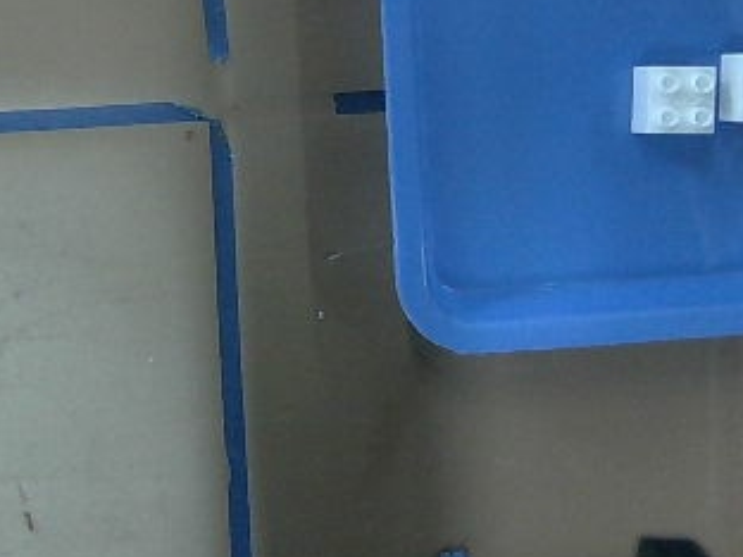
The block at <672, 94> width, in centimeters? about 4 centimeters
